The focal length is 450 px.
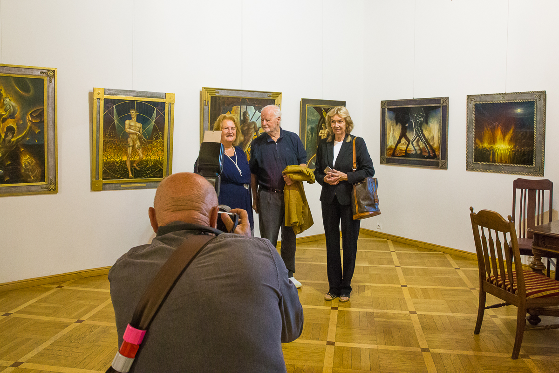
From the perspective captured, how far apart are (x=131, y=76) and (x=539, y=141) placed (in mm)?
5233

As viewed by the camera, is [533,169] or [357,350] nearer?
[357,350]

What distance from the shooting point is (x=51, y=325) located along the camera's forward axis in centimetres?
425

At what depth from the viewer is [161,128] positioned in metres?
5.76

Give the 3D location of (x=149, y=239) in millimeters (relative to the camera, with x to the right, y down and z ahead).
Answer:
(-1747, 710, 5996)

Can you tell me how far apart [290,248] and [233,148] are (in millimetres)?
1313

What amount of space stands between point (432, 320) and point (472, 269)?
2.02 metres

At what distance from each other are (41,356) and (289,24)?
5.61 metres

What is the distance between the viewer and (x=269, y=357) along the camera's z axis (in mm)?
1547

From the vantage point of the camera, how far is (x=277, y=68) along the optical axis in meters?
6.96

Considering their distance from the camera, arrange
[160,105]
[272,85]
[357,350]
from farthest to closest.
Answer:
[272,85]
[160,105]
[357,350]

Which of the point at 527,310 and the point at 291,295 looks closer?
the point at 291,295

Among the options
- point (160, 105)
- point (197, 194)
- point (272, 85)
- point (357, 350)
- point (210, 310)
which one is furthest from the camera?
point (272, 85)

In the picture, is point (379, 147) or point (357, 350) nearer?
point (357, 350)

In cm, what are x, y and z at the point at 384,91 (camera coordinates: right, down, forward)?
(178, -162, 761)

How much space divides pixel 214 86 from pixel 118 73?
132cm

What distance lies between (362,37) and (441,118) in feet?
7.30

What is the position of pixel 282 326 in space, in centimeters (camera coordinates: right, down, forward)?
(1, 56, 178)

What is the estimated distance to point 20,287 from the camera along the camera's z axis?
5199 mm

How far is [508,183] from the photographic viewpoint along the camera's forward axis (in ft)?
19.7

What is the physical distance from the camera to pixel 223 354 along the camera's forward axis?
1500 mm

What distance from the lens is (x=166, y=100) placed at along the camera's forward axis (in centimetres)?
577

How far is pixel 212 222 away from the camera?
1922 mm
